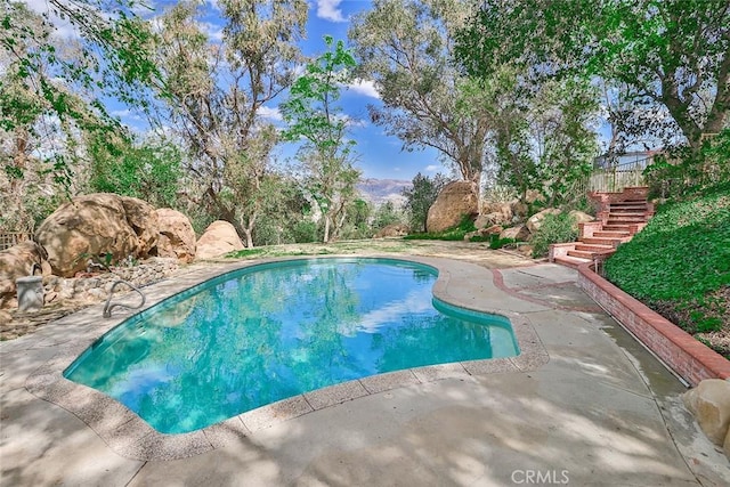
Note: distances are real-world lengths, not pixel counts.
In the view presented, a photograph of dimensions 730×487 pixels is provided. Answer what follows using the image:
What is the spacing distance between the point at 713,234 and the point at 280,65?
19.0 meters

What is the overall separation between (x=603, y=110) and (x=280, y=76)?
15.4 meters

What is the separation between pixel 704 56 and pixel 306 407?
13.9 meters

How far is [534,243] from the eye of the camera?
36.6ft

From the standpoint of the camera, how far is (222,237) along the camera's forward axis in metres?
15.6

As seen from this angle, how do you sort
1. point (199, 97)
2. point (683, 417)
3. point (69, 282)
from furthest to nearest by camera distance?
point (199, 97) → point (69, 282) → point (683, 417)

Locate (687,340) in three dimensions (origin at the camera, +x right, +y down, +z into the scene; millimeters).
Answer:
(3190, 960, 3445)

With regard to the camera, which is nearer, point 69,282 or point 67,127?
point 67,127

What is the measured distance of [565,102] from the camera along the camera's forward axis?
12.6 metres

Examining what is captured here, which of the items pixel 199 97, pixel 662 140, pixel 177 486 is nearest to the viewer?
pixel 177 486

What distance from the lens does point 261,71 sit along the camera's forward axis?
1850cm

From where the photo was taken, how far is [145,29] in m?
5.25

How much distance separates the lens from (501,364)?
12.4ft

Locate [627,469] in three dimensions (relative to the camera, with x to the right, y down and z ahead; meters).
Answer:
(1.70, 1.46, 2.26)

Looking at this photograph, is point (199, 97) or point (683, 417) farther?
point (199, 97)

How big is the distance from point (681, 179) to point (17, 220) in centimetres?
2234

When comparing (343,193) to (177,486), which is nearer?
(177,486)

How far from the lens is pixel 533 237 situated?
11586mm

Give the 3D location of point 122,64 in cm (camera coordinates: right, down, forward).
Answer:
(-332, -246, 477)

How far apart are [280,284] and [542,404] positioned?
802 cm

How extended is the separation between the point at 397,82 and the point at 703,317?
17587 millimetres

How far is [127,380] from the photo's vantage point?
183 inches

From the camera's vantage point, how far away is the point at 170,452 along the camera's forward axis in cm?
255
